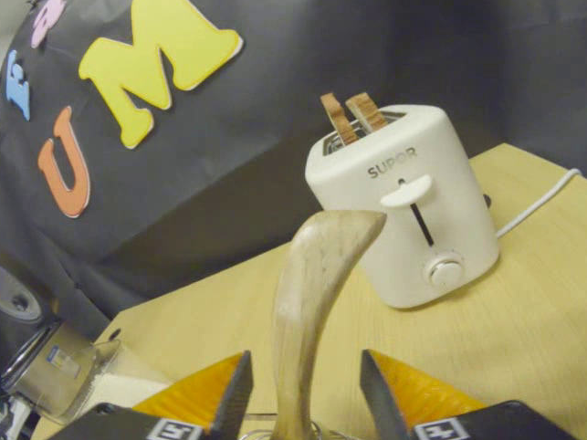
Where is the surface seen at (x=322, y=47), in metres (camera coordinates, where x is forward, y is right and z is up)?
(0.400, 0.042, 0.308)

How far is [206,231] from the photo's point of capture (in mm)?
649

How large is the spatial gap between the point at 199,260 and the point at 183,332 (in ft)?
0.844

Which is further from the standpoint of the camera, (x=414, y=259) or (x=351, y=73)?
(x=351, y=73)

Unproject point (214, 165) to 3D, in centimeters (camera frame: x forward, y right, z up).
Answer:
(55.7, -15.0, 12.1)

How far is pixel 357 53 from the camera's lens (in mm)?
396

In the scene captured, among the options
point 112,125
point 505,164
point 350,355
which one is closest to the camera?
point 350,355

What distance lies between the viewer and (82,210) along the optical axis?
747 millimetres

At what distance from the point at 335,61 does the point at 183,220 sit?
0.483 m

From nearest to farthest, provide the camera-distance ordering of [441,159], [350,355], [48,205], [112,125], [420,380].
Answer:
[420,380] → [441,159] → [350,355] → [112,125] → [48,205]

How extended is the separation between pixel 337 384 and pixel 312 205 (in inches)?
15.15

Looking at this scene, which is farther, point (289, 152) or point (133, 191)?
point (133, 191)

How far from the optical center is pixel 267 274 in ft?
1.672

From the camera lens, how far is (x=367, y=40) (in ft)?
1.245

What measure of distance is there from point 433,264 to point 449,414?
181 millimetres

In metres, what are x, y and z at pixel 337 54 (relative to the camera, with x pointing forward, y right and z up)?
(0.403, 0.065, 0.297)

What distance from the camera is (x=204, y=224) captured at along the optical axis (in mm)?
640

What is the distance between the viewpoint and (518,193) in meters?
0.306

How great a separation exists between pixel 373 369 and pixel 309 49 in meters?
0.479

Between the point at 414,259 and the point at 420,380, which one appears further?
the point at 414,259

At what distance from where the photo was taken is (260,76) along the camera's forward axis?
444 millimetres

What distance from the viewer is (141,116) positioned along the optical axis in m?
0.540

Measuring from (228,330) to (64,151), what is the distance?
74.4 centimetres
